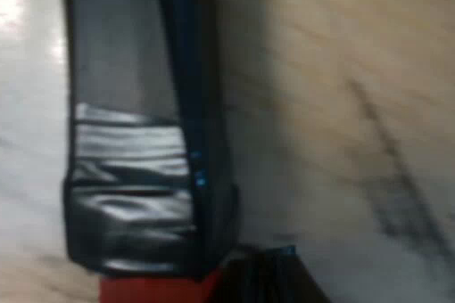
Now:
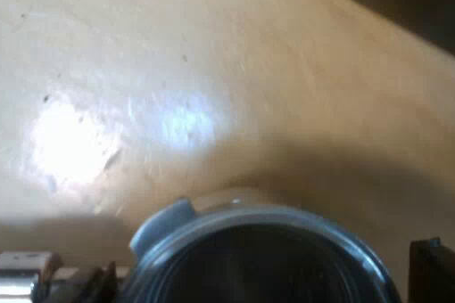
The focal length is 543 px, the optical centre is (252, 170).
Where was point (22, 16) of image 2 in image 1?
out of view
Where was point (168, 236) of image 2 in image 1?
out of view
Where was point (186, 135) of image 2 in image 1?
out of view
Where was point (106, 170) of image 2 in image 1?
out of view
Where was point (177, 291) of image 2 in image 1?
out of view
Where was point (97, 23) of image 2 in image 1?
out of view
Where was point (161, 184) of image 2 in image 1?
out of view
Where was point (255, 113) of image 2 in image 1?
out of view
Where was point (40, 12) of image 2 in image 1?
out of view
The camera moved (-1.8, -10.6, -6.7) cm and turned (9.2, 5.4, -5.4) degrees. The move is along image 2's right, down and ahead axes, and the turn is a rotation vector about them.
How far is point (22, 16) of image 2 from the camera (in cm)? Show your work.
Match in image 1: out of view, so can't triangulate
Estimated depth ≈ 14.0 cm
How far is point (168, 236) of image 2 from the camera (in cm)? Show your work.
Match in image 1: out of view, so can't triangulate
Estimated depth ≈ 10.4 cm
